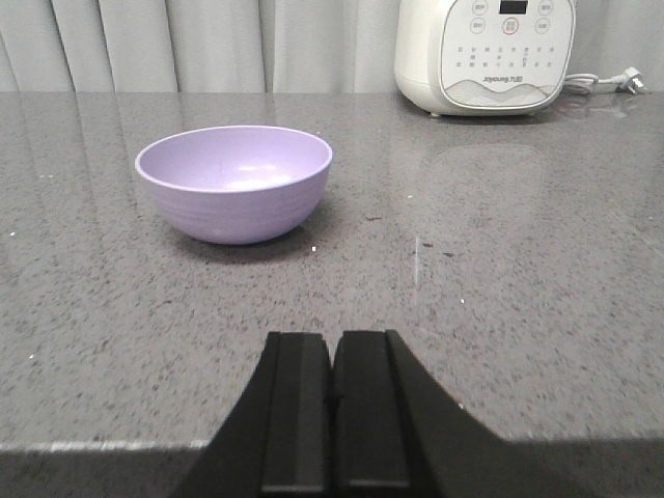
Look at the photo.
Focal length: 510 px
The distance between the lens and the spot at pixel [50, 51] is 76 centimetres.
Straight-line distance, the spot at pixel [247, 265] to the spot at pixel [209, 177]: 10 centimetres.
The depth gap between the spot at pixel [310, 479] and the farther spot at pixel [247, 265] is 27 centimetres.
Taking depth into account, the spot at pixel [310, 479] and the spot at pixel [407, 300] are 24 centimetres apart.
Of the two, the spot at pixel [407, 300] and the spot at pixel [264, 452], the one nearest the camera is the spot at pixel [264, 452].
